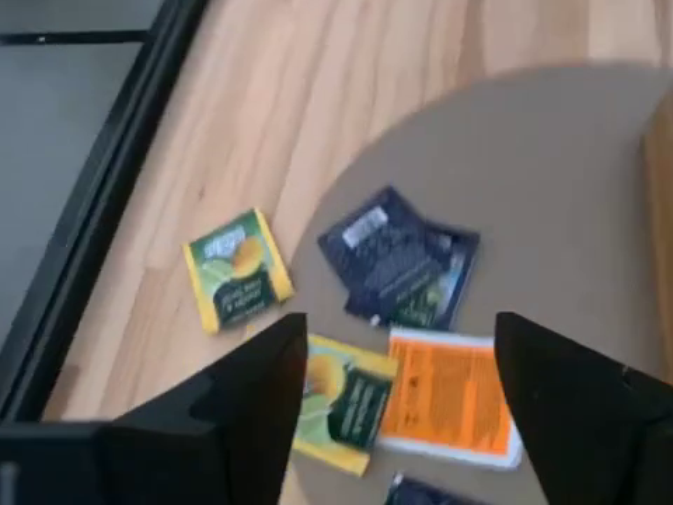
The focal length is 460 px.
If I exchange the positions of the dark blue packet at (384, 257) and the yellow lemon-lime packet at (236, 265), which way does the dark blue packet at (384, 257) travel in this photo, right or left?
left
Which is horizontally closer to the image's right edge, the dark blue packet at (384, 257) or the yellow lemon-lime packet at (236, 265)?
the dark blue packet
